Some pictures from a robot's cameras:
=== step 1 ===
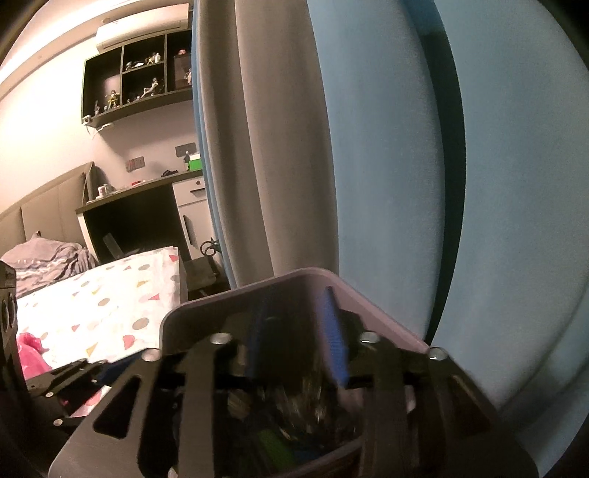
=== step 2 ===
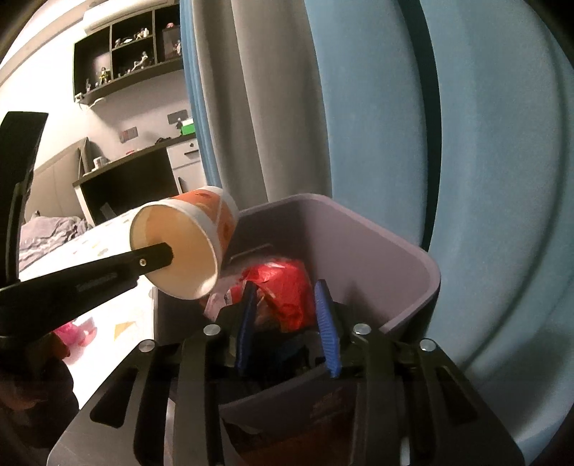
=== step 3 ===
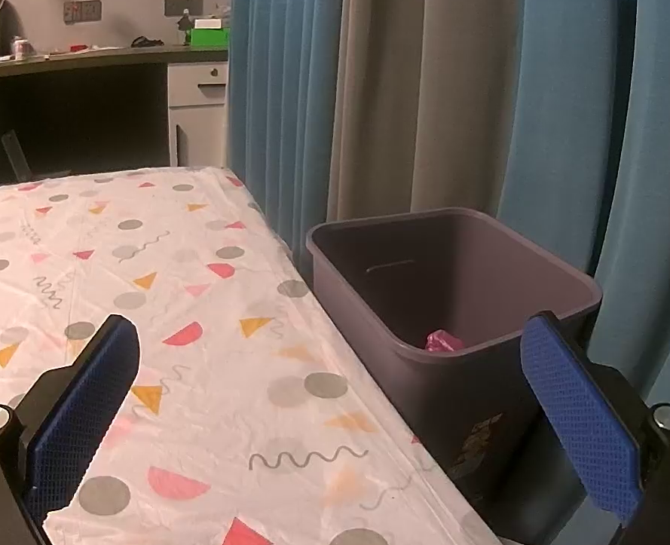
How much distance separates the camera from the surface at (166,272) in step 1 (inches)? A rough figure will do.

I'd say 17in.

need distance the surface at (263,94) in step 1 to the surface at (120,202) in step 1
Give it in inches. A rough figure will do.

Close to 61in.

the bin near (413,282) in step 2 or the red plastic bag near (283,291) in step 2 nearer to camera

I'd say the red plastic bag.

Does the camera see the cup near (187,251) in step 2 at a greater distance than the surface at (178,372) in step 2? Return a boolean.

True

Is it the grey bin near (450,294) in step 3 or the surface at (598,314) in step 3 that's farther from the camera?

That's the grey bin near (450,294) in step 3.

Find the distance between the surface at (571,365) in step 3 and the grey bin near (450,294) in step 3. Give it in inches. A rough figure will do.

Roughly 20in.

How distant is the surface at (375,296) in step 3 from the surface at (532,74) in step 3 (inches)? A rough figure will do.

That's roughly 12in.

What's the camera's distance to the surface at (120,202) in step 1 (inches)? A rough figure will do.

Somewhere near 49in.

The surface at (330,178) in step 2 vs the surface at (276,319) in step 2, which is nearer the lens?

The surface at (276,319) in step 2 is the nearer one.

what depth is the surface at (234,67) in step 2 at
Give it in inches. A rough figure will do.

That's 11in.

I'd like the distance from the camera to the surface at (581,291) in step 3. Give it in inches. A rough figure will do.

That's 16in.

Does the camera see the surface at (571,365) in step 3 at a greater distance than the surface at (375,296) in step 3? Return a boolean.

False

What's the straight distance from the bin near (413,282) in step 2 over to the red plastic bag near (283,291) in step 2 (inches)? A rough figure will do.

Looks like 5in.

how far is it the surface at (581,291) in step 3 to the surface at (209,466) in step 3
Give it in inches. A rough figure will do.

About 14in apart.

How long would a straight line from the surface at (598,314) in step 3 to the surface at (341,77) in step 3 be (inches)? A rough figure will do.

19in or so.

